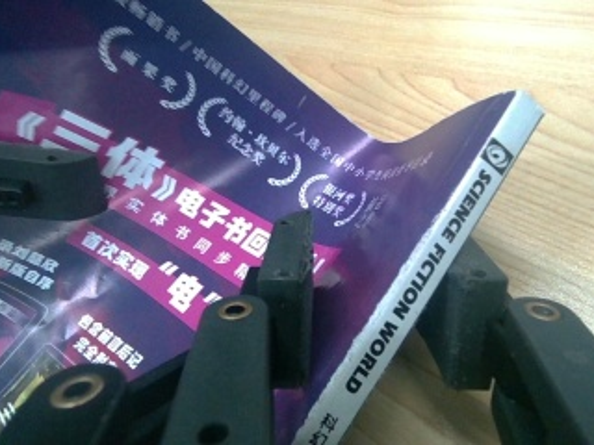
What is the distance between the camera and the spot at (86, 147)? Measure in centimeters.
14.5 centimeters
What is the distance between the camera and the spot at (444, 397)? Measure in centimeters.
9.1 centimeters
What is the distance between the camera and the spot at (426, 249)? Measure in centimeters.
6.2 centimeters
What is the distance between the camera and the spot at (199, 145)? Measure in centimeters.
14.9 centimeters
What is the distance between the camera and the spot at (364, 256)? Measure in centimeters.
8.3 centimeters
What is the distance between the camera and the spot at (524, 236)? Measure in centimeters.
10.4 centimeters
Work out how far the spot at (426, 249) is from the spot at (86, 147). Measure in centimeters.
12.9 centimeters
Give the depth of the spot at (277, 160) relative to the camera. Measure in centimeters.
14.7 centimeters
